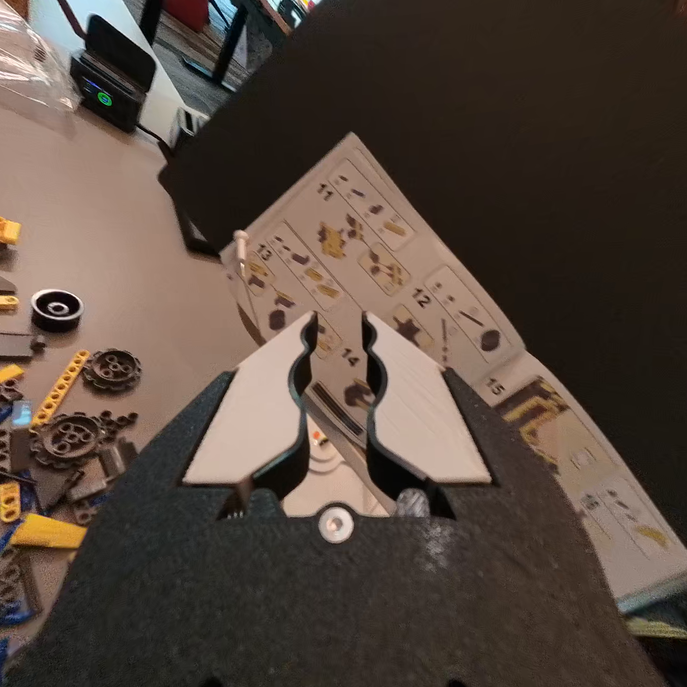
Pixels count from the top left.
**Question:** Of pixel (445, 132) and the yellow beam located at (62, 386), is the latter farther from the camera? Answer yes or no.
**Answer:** Yes

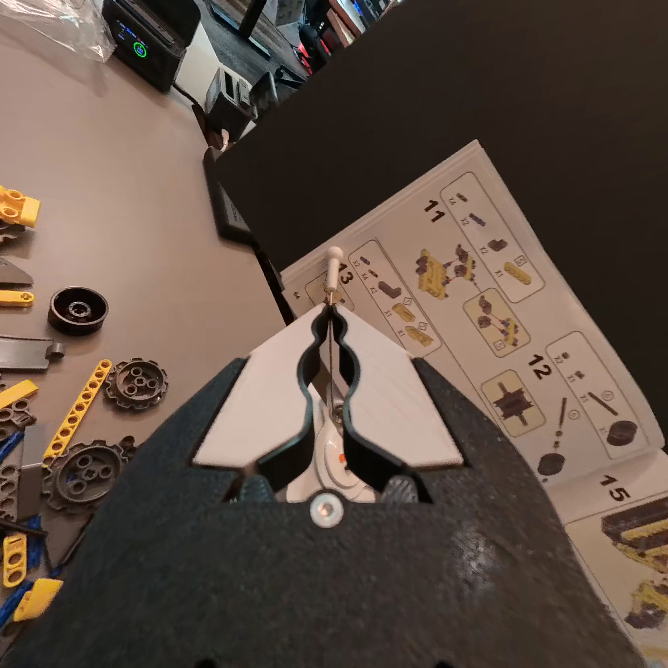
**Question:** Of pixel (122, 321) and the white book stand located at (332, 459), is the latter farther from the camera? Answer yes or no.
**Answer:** Yes

